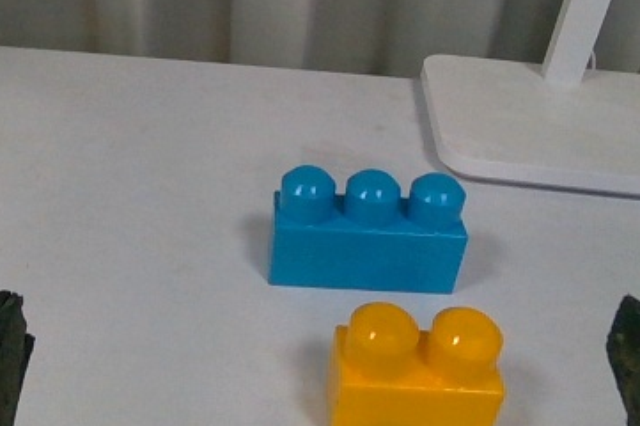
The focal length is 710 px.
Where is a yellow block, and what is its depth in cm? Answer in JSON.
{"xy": [408, 389], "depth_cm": 27.6}
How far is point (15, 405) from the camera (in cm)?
9.7
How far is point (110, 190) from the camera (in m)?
0.448
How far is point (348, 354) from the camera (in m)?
0.280
